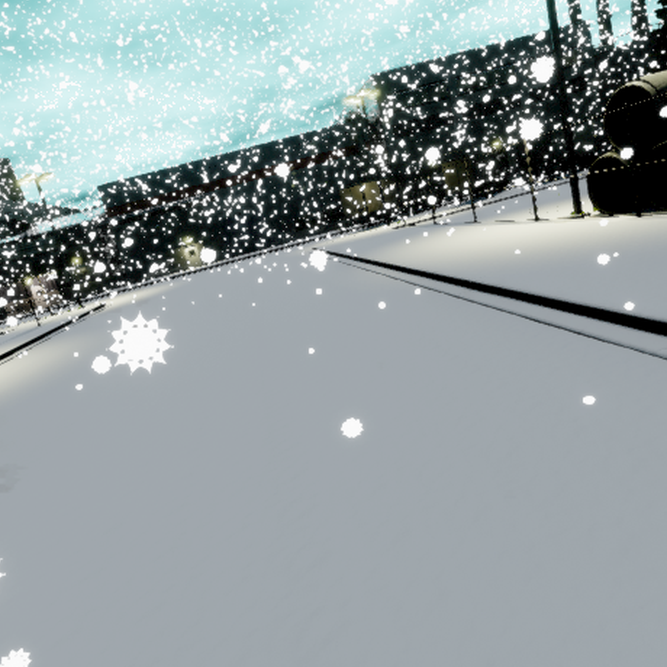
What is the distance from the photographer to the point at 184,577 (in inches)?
144

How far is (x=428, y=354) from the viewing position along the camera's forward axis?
732 centimetres

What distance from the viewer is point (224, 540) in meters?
3.98

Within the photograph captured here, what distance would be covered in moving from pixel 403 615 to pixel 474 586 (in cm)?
49

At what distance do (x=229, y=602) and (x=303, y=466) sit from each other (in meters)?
1.73

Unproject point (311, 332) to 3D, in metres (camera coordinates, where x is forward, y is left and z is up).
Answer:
(10.38, 0.54, 0.04)

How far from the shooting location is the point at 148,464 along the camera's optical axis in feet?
18.8

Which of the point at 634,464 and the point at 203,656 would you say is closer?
the point at 203,656

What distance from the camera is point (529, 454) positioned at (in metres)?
4.29

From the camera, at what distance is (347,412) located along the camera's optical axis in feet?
19.4

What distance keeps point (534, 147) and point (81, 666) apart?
46.0 meters

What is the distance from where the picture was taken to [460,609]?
2928 millimetres

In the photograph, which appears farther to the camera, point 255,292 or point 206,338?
point 255,292

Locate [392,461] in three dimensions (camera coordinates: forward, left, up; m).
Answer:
(4.62, -0.54, -1.23)

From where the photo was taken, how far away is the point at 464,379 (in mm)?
6130

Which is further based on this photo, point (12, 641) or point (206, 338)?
point (206, 338)

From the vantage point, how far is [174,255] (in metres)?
49.8

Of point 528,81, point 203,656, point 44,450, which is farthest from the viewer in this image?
point 528,81

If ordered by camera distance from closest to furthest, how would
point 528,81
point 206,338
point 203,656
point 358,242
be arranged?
point 203,656, point 206,338, point 358,242, point 528,81

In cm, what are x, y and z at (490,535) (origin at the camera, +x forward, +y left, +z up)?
(346, -109, -142)

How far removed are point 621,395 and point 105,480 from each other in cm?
582

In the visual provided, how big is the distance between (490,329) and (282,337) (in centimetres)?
466

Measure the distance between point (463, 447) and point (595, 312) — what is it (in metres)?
3.63
